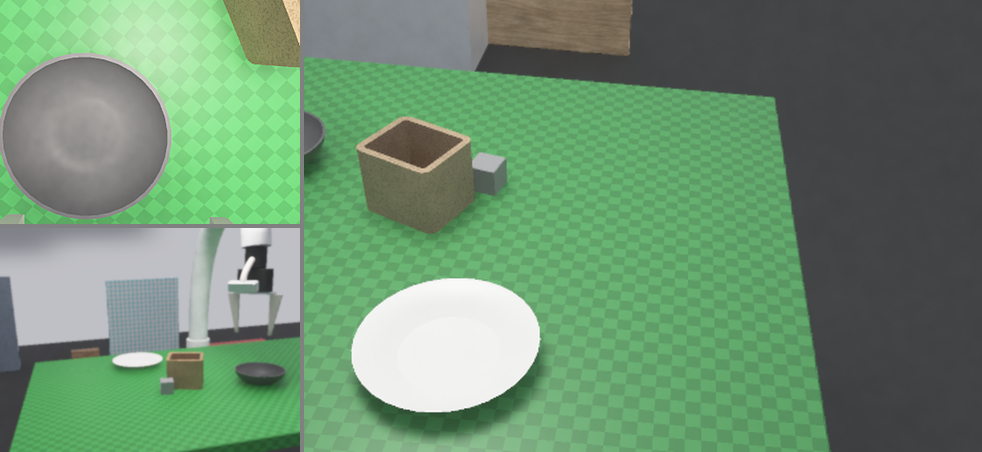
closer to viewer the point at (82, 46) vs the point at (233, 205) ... The point at (82, 46)
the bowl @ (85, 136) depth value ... 24.1 cm
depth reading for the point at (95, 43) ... 23.0 cm
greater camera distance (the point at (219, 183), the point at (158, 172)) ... The point at (219, 183)
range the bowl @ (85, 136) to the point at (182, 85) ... 9.5 cm
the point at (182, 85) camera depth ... 24.6 cm
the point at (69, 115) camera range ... 23.6 cm
